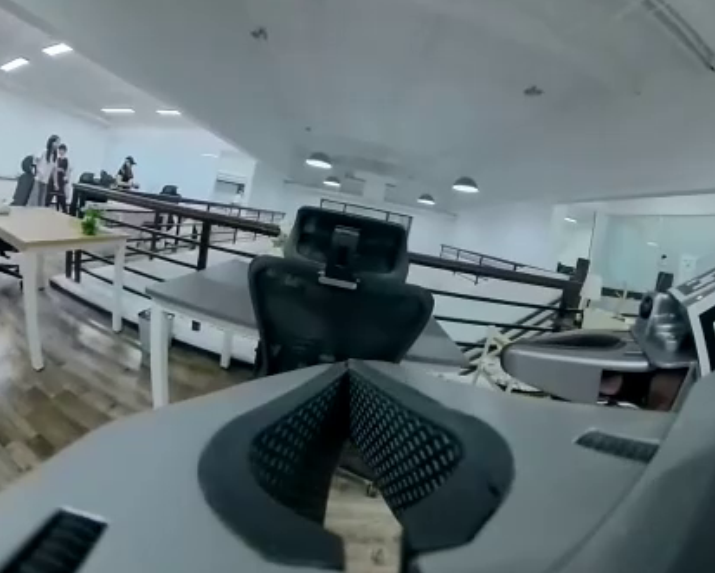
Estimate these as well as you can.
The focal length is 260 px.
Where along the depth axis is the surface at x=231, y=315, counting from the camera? Roughly 82.9 cm.
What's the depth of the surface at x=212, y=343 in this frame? 174.2 cm from the camera.
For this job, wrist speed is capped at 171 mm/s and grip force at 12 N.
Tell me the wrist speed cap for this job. 171 mm/s
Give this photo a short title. Office mezzanine with desks and railings
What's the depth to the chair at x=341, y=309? I'd say 70.5 cm.
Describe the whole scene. This is a wide, tilted view of a bright, white-walled office with dark metal railings around an open area. A black mesh office chair with a headrest stands by a grey-topped desk in the middle, and a light wood table with a small green plant is on the left. A few people are in the background at the left, and grey and black machine parts fill the foreground.
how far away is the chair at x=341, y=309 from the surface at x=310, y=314 About 9.3 cm, straight-line.
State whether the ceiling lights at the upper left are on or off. The ceiling lights at the upper left are on.
